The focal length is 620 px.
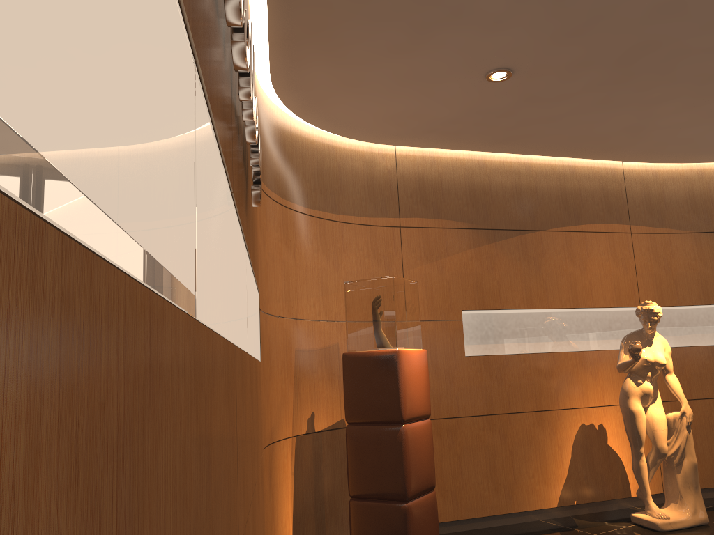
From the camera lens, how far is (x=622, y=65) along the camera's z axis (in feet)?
13.7

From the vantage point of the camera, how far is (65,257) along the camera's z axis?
1.10 ft

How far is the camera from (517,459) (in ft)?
17.7

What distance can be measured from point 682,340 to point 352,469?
12.7 ft

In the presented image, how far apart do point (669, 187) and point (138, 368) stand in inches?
271

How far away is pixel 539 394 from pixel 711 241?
2560 millimetres

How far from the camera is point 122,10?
1.64 feet

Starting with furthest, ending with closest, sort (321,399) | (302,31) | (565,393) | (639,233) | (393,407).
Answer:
(639,233), (565,393), (321,399), (393,407), (302,31)

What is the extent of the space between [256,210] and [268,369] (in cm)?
109

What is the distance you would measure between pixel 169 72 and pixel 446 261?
16.1ft

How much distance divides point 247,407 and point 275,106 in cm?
305

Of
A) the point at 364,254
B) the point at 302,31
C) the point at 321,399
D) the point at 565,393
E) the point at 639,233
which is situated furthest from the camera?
the point at 639,233

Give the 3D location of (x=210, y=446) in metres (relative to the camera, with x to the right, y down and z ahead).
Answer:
(-0.23, 0.29, 0.99)

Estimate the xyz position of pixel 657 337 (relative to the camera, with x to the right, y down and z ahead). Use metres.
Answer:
(2.57, 0.60, 5.30)

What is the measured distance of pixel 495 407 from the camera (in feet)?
17.8

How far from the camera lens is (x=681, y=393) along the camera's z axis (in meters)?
5.18

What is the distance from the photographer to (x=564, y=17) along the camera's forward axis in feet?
11.6

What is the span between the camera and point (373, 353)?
13.8 ft

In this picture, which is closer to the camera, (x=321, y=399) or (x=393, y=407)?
(x=393, y=407)

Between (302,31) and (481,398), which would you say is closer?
(302,31)

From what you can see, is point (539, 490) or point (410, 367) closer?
point (410, 367)

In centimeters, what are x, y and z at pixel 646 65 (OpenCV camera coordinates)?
(196, -137, 418)

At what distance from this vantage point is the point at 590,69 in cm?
420
